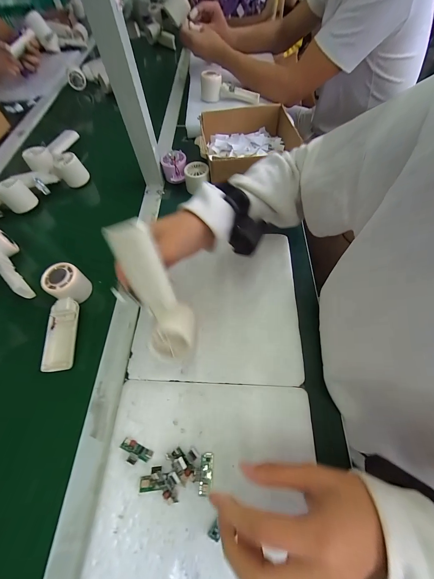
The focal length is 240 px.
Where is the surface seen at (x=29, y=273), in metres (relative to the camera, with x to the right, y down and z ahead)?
(-0.376, -0.032, 0.478)

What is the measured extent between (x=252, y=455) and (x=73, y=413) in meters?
0.654

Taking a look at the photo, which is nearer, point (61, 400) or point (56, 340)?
point (56, 340)

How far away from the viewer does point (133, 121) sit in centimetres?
43.2

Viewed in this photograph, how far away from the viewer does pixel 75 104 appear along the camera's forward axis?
33.09 inches

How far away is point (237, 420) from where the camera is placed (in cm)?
30.6

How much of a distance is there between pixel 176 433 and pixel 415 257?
0.314 m

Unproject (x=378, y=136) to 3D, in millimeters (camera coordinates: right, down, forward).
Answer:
(150, -142, 221)

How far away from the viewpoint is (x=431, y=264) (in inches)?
7.28

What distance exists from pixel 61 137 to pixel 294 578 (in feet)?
2.828

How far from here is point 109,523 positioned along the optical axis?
0.854 ft

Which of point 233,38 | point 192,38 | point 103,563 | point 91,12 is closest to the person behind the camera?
point 103,563

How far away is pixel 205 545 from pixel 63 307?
1.173 feet

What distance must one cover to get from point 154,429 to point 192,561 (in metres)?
0.129

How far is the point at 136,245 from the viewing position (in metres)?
0.240

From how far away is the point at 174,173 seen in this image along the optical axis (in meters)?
0.526

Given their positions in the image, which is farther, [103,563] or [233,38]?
[233,38]

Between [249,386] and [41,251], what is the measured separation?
2.206 feet

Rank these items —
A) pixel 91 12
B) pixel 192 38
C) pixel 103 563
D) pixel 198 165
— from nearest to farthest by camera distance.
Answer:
pixel 103 563 < pixel 91 12 < pixel 198 165 < pixel 192 38

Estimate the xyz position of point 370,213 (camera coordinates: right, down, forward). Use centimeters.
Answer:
(16.1, -8.0, 25.0)

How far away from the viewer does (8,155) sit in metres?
0.643

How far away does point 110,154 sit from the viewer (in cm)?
104.7

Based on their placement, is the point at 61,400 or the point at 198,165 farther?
the point at 61,400
